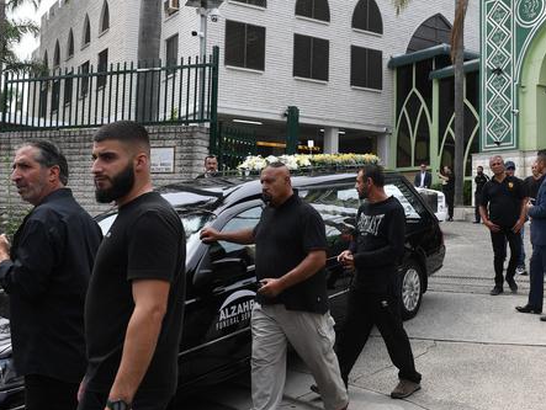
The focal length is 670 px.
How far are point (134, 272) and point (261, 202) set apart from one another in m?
3.38

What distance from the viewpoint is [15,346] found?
284cm

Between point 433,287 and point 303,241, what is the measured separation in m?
5.21

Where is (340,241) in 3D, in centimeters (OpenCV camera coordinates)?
(64, 34, 627)

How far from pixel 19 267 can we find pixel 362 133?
81.3ft

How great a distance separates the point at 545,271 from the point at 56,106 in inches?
317

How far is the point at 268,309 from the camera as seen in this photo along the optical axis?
4.44 meters

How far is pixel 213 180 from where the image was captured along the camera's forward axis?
611 cm

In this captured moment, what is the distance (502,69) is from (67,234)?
59.1ft

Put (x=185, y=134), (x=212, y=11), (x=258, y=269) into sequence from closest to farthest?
(x=258, y=269) < (x=185, y=134) < (x=212, y=11)

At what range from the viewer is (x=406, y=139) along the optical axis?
26446mm

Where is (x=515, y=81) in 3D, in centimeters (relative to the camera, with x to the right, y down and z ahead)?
(680, -345, 1851)

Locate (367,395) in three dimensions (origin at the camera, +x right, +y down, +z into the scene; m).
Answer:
(0.73, 1.46, 5.16)

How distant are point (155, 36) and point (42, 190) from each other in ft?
30.0

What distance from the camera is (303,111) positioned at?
24.2m

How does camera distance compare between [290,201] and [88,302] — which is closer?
[88,302]

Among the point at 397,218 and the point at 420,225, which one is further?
the point at 420,225

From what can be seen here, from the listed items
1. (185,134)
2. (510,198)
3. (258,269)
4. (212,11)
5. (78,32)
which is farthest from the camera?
(78,32)

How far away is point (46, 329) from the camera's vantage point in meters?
2.81

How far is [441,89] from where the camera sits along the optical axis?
2467cm

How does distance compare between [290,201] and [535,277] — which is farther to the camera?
[535,277]

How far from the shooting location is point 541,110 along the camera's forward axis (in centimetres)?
1836

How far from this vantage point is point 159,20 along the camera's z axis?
11762 mm
